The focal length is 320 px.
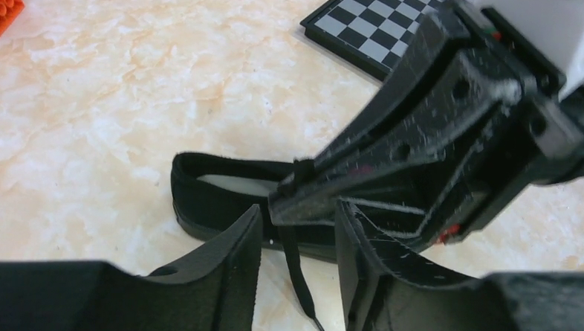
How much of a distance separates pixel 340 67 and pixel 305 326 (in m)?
0.327

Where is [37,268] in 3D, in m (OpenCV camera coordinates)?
(-0.028, 0.011, 0.036)

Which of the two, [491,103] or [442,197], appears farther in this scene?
[442,197]

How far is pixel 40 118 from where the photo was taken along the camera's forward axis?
0.309 m

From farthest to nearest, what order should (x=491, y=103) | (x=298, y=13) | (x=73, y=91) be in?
(x=298, y=13) > (x=73, y=91) > (x=491, y=103)

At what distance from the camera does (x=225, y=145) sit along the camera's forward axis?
334 mm

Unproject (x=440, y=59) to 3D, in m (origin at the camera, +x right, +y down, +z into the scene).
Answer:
(0.057, -0.041, 0.122)

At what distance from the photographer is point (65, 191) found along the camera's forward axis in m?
0.277

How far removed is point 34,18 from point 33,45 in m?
0.045

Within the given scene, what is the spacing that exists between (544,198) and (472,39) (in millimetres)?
376

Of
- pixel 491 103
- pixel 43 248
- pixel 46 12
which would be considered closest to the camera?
pixel 491 103

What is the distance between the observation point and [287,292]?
0.879 ft

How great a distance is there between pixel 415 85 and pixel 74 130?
1.028 feet

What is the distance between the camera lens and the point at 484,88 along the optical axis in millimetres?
98

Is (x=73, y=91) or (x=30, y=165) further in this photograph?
(x=73, y=91)

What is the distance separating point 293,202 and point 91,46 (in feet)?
1.135

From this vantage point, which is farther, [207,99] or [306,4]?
[306,4]

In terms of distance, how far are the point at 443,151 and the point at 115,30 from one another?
412 millimetres

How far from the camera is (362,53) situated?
17.09 inches

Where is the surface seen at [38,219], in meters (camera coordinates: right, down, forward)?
(-0.203, 0.043, 0.261)

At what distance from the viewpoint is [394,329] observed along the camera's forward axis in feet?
0.235

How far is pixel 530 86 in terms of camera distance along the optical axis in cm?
9.8

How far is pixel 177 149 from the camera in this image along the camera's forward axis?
1.050 ft
